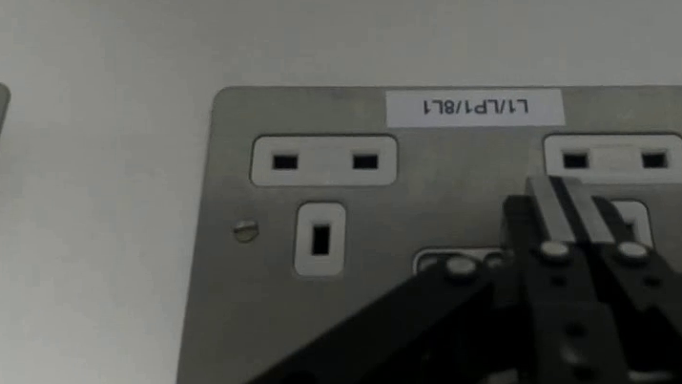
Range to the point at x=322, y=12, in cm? 20.0
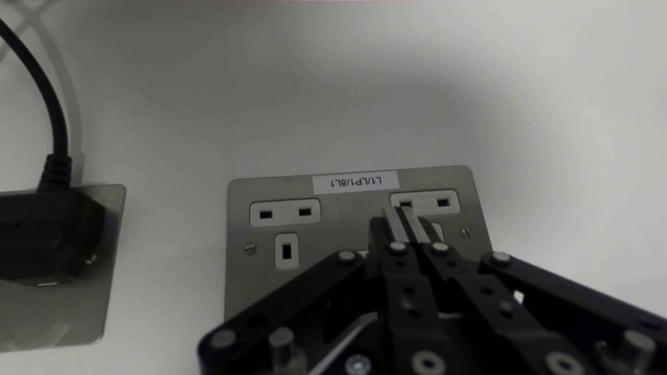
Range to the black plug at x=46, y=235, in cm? 17.2
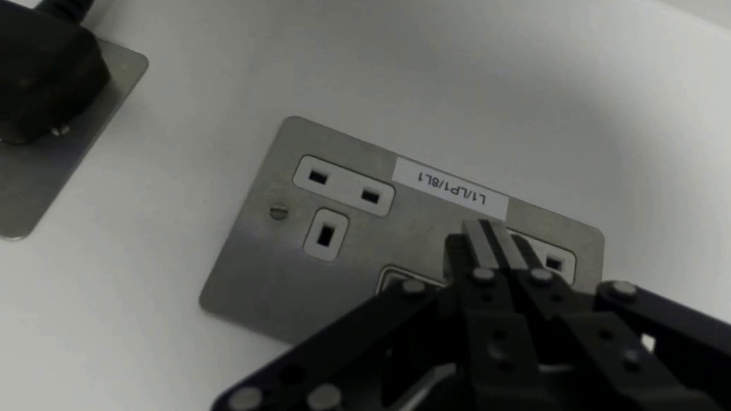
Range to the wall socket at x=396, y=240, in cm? 19.0
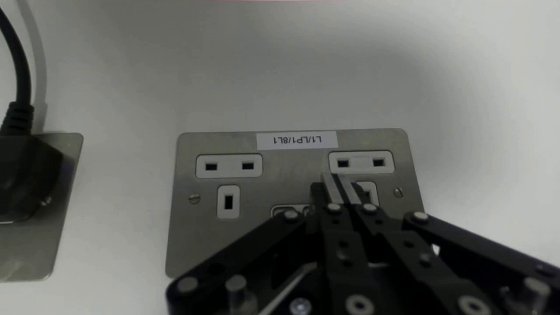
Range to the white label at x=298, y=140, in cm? 19.1
